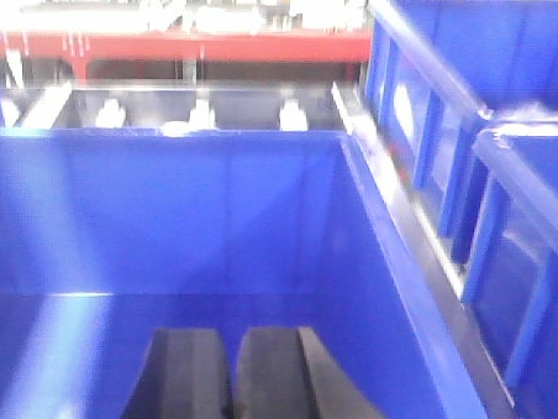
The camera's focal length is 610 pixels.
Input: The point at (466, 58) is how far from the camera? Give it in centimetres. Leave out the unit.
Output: 102.4
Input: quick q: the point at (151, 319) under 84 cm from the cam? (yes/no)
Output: yes
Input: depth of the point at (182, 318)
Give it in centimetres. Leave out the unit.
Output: 56.2
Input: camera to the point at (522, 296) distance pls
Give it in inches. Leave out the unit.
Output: 19.7
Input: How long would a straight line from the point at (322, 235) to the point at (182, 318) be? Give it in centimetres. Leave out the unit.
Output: 15.2
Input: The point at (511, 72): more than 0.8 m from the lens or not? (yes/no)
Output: yes
